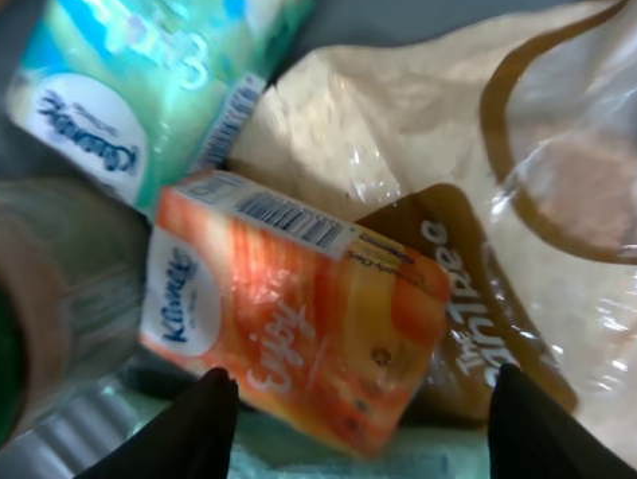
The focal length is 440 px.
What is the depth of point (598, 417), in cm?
11.6
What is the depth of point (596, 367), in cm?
11.2
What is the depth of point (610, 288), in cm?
10.6
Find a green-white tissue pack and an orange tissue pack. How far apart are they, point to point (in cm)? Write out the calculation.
Green-white tissue pack: pixel (139, 88), depth ≈ 11.2 cm
Orange tissue pack: pixel (301, 330), depth ≈ 10.4 cm
Gap across the image ≈ 7.4 cm
Depth gap = 11.2 - 10.4 = 0.8 cm
Distance = √(gap across the image² + depth gap²) = √(7.4² + 0.8²) = 7.4 cm
